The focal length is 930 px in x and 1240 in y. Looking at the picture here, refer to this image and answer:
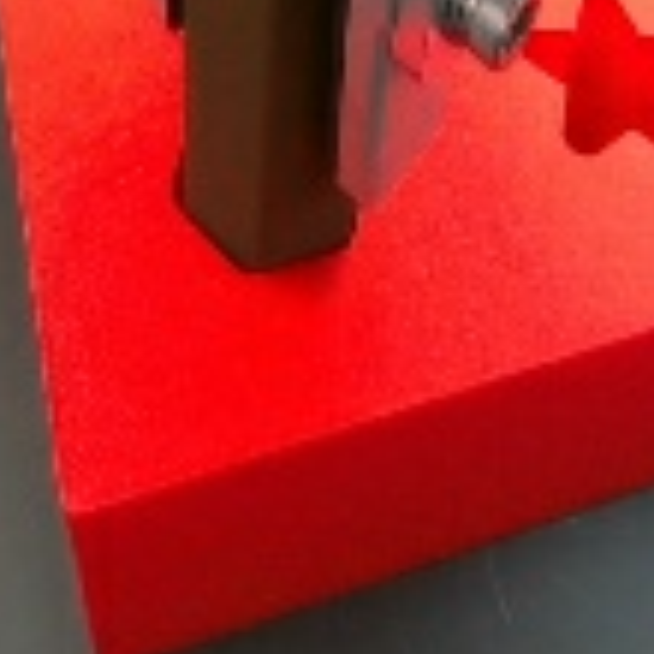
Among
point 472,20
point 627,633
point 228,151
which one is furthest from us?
point 627,633

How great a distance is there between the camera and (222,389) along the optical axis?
143 millimetres

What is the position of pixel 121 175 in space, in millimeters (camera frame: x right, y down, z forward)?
(-36, -20, 160)

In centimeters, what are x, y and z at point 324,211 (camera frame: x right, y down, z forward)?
(-0.1, -1.4, 14.8)

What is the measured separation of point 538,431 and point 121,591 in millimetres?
73

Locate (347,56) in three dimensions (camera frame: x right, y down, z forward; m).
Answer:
(0.003, -0.027, 0.121)

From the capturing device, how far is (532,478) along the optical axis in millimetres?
175

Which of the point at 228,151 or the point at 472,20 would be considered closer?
the point at 472,20

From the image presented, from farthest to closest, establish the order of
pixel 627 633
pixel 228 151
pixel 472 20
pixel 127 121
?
pixel 627 633 > pixel 127 121 > pixel 228 151 > pixel 472 20

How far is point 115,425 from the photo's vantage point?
13.8cm

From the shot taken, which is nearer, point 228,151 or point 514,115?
point 228,151

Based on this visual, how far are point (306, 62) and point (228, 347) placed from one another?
38mm

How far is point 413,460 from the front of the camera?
0.510 ft

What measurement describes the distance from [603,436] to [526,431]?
0.066ft

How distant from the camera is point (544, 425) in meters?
0.164

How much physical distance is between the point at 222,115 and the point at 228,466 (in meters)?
0.039

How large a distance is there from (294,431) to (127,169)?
1.91 inches

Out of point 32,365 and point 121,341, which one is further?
point 32,365

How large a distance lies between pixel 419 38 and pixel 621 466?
0.095 m

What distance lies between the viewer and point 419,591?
0.185 m

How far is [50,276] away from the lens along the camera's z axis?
0.488ft

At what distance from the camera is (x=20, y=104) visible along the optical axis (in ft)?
0.541

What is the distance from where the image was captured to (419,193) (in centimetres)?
16.4
